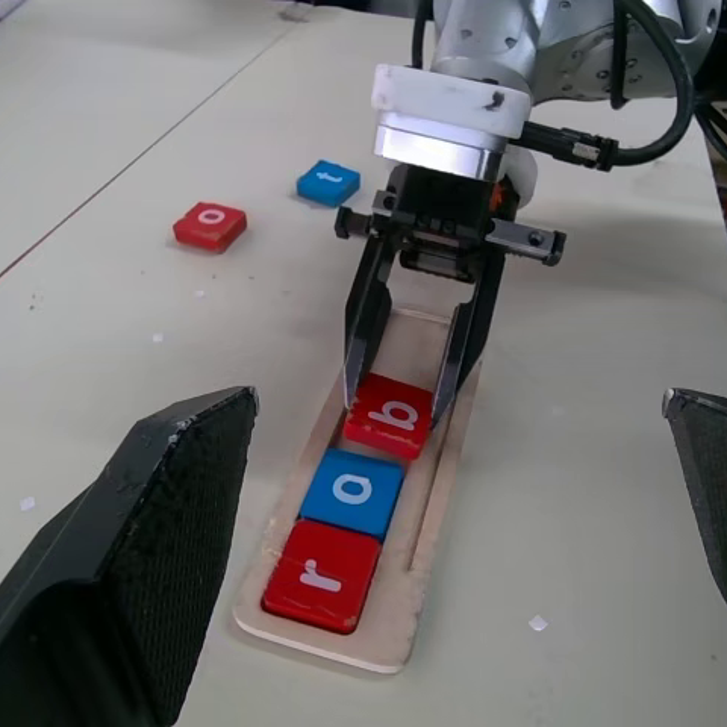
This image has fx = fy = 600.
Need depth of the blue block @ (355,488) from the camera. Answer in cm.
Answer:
21.2 cm.
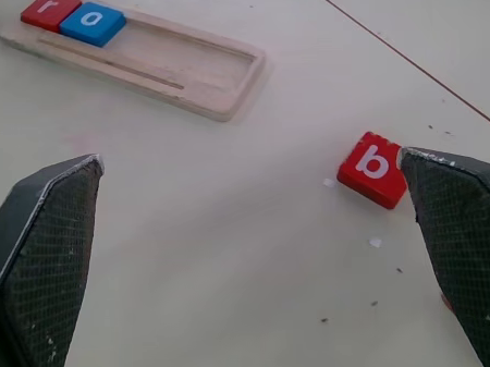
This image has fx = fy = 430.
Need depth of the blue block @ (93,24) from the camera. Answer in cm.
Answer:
26.0 cm.
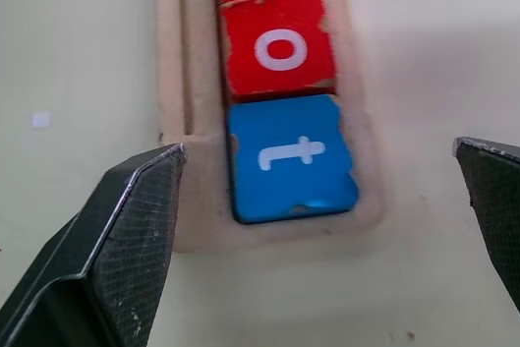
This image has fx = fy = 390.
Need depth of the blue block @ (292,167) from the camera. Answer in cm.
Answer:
9.6 cm.
